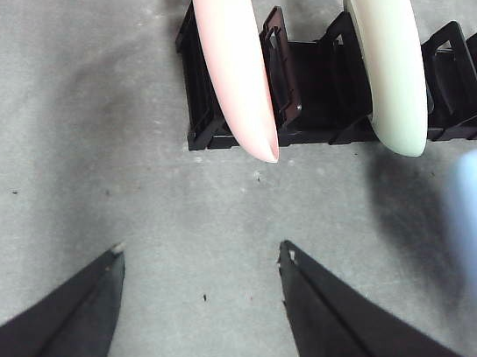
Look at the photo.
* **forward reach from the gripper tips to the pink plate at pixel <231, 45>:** 148mm
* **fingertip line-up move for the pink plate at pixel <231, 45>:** right by 17mm / up by 51mm
